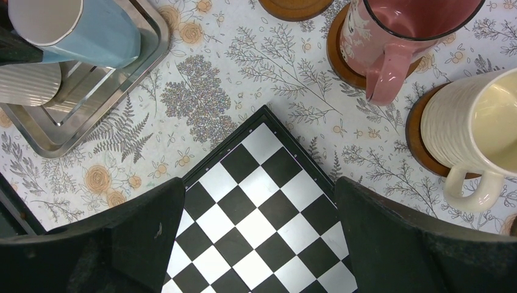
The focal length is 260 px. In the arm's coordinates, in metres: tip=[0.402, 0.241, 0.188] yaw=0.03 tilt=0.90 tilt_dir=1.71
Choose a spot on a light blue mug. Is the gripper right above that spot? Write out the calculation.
Light blue mug: at (83, 30)
Where the gripper would land: (281, 167)
Offset right in the picture ≈ -0.182 m
Offset up in the picture ≈ 0.136 m
Picture right, in the arm's axes = (cos(yaw), sin(yaw)) = (cos(0.03), sin(0.03)) = (1.000, 0.030)
Picture up, in the arm's axes = (-sin(yaw), cos(yaw)) = (-0.030, 1.000)
Move = offset right · picture right + offset up · picture up = -0.182 · (1.000, 0.030) + 0.136 · (-0.030, 1.000) = (-0.186, 0.131) m
Target = tip + move = (0.402, 0.241) + (-0.186, 0.131) = (0.216, 0.372) m
Length of the move = √((-0.186)² + 0.131²) = 0.228 m
Lined up (within 0.02 m)? 0.228 ≥ 0.02, so no
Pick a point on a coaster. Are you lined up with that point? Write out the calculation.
Coaster: at (420, 154)
Where the gripper would land: (281, 167)
Offset right in the picture ≈ 0.158 m
Offset up in the picture ≈ 0.013 m
Picture right, in the arm's axes = (cos(yaw), sin(yaw)) = (cos(0.03), sin(0.03)) = (1.000, 0.030)
Picture up, in the arm's axes = (-sin(yaw), cos(yaw)) = (-0.030, 1.000)
Move = offset right · picture right + offset up · picture up = 0.158 · (1.000, 0.030) + 0.013 · (-0.030, 1.000) = (0.158, 0.018) m
Target = tip + move = (0.402, 0.241) + (0.158, 0.018) = (0.560, 0.259) m
Length of the move = √(0.158² + 0.018²) = 0.159 m
Lined up (within 0.02 m)? 0.159 ≥ 0.02, so no
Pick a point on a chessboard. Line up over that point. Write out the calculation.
Chessboard: at (261, 243)
Where the gripper would land: (281, 167)
Offset right in the picture ≈ -0.025 m
Offset up in the picture ≈ -0.091 m
Picture right, in the arm's axes = (cos(yaw), sin(yaw)) = (cos(0.03), sin(0.03)) = (1.000, 0.030)
Picture up, in the arm's axes = (-sin(yaw), cos(yaw)) = (-0.030, 1.000)
Move = offset right · picture right + offset up · picture up = -0.025 · (1.000, 0.030) + (-0.091) · (-0.030, 1.000) = (-0.022, -0.092) m
Target = tip + move = (0.402, 0.241) + (-0.022, -0.092) = (0.380, 0.149) m
Length of the move = √((-0.022)² + (-0.092)²) = 0.095 m
Already lined up (within 0.02 m)? 0.095 ≥ 0.02, so no
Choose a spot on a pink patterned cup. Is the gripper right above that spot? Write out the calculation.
Pink patterned cup: at (383, 55)
Where the gripper would land: (281, 167)
Offset right in the picture ≈ 0.092 m
Offset up in the picture ≈ 0.095 m
Picture right, in the arm's axes = (cos(yaw), sin(yaw)) = (cos(0.03), sin(0.03)) = (1.000, 0.030)
Picture up, in the arm's axes = (-sin(yaw), cos(yaw)) = (-0.030, 1.000)
Move = offset right · picture right + offset up · picture up = 0.092 · (1.000, 0.030) + 0.095 · (-0.030, 1.000) = (0.089, 0.098) m
Target = tip + move = (0.402, 0.241) + (0.089, 0.098) = (0.491, 0.339) m
Length of the move = √(0.089² + 0.098²) = 0.132 m
Lined up (within 0.02 m)? 0.132 ≥ 0.02, so no
